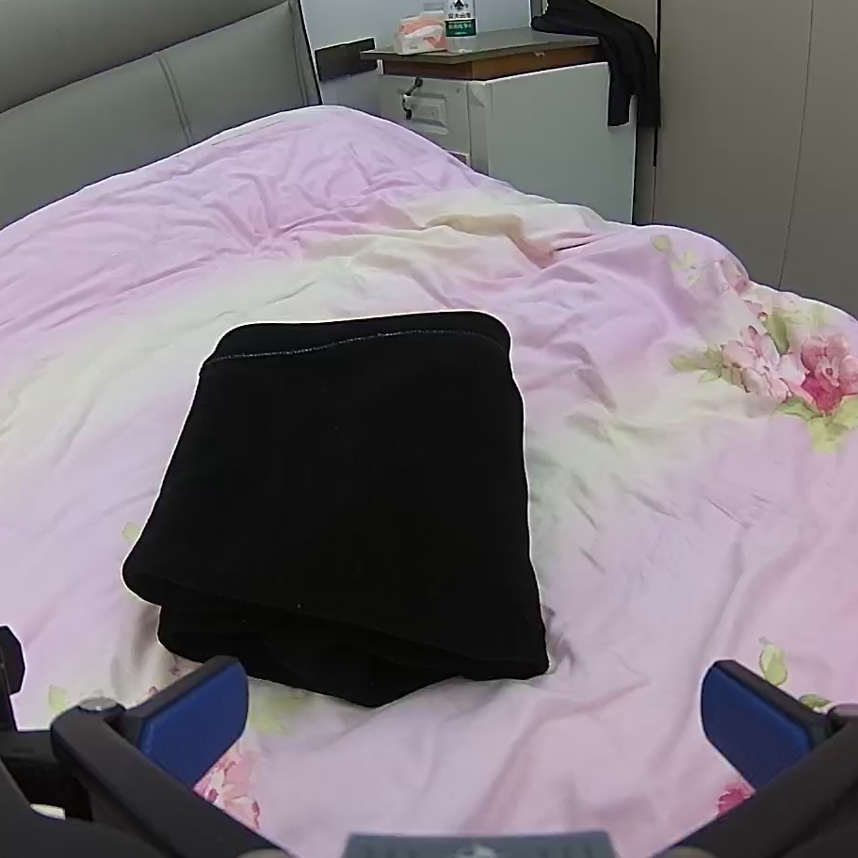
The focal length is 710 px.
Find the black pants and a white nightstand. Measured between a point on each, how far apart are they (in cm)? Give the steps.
Black pants: at (354, 512), depth: about 42.1 cm
White nightstand: at (535, 117), depth: about 142.1 cm
Gap across the image: about 88.7 cm
Depth gap = 142.1 - 42.1 = 100.0 cm
Straight-line distance = sqrt(gap across the image^2 + depth gap^2) = sqrt(88.7^2 + 100.0^2) = 133.7 cm
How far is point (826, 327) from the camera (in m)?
0.58
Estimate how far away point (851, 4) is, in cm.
105.9
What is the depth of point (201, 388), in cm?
49.0
